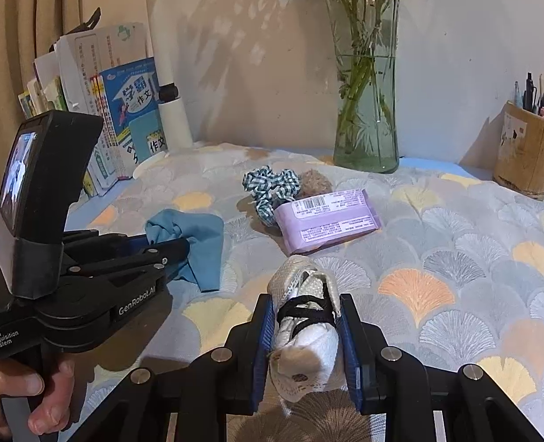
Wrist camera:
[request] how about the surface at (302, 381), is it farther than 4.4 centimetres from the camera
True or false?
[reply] True
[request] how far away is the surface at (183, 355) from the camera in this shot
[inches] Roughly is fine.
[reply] Approximately 6 inches
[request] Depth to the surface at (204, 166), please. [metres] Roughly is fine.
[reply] Approximately 0.39 metres
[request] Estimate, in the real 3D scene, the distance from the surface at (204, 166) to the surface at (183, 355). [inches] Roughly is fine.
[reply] Approximately 11 inches
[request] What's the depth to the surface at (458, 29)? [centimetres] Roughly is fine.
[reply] Approximately 24 centimetres
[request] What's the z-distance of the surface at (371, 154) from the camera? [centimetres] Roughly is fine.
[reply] Approximately 34 centimetres
